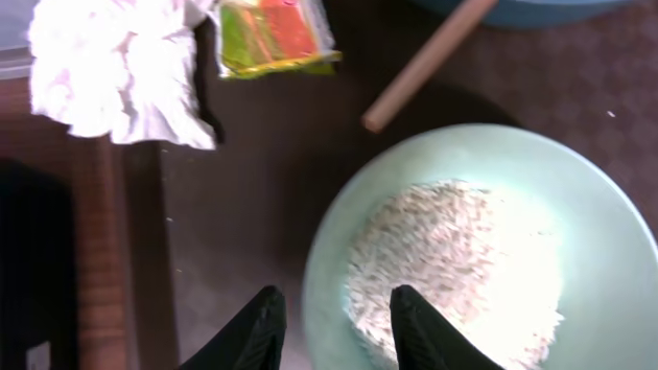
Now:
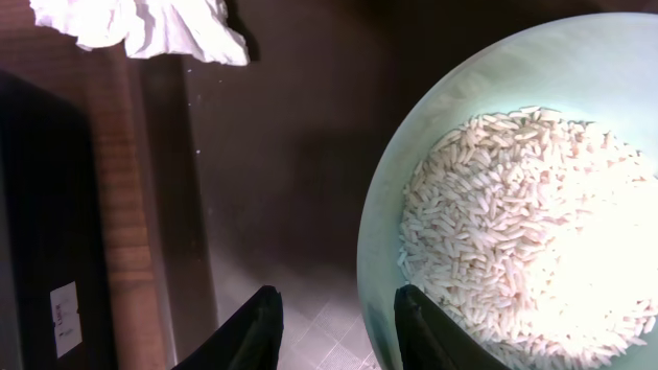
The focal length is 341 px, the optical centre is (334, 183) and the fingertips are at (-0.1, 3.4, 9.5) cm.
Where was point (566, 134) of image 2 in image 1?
[473, 200]
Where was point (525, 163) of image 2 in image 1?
[441, 224]
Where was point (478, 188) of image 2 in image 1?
[406, 245]
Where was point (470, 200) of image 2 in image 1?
[400, 254]
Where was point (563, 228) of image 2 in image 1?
[471, 276]
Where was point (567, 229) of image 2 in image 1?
[474, 277]
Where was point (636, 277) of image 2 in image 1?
[529, 314]
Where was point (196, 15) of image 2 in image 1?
[173, 109]
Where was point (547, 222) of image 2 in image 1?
[458, 271]
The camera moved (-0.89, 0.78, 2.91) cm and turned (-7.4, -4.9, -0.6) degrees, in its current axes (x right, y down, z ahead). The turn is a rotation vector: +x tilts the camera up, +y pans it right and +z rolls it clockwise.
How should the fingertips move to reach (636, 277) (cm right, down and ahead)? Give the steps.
Same point in image 1: (529, 314)
Lens distortion: small
With the camera's turn undone = (529, 314) rotated by (7.4, 4.9, 0.6) degrees = (559, 273)
Shift in x = 559 − 636 = -77 px
Pixels from centre = 559 − 334 = 225 px
Depth = (focal length × move right − pixels from centre × move ahead) ÷ shift = (341 × (-0.89) − 225 × 2.91) ÷ (-77) = (-303.49 − 654.75) ÷ (-77) = -958.24 ÷ (-77) = 12.4 cm
Right of the camera ≈ 11.2 cm
Down from the camera ≈ 3.5 cm
Offset = (right, down, depth) − fingertips = (11.2, 3.5, 12.4) − (-0.1, 3.4, 9.5) = (11.3, 0.1, 2.9) cm
Is that point where the fingertips would close? no
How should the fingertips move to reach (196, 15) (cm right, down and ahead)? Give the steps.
Same point in image 1: (173, 109)
Lens distortion: small
With the camera's turn undone = (173, 109) rotated by (7.4, 4.9, 0.6) degrees = (203, 63)
Shift in y = 63 − 15 = 48 px
Pixels from centre = 63 − 183 = -120 px
Depth = (focal length × move down − pixels from centre × move ahead) ÷ shift = (341 × 0.78 − (-120) × 2.91) ÷ 48 = (265.98 − (-349.2)) ÷ 48 = 615.18 ÷ 48 = 12.8 cm
Right of the camera = (x − centre x) × depth ÷ focal length = (196 − 334) × 12.8 ÷ 341 = -5.2 cm
Down from the camera = (y − centre y) × depth ÷ focal length = (15 − 183) × 12.8 ÷ 341 = -6.3 cm
Offset = (right, down, depth) − fingertips = (-5.2, -6.3, 12.8) − (-0.1, 3.4, 9.5) = (-5.1, -9.7, 3.3) cm
Is that point where the fingertips would close? no
